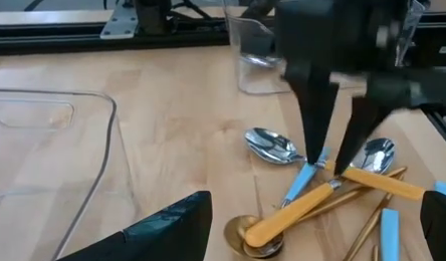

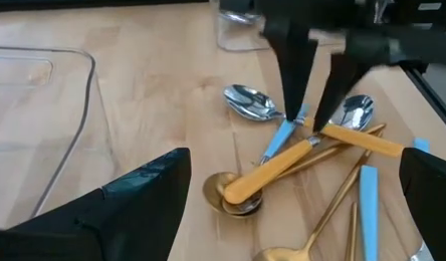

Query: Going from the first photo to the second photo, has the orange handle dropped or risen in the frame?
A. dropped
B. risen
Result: B
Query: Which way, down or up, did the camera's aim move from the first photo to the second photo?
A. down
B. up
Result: A
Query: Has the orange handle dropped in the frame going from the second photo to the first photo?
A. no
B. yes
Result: B
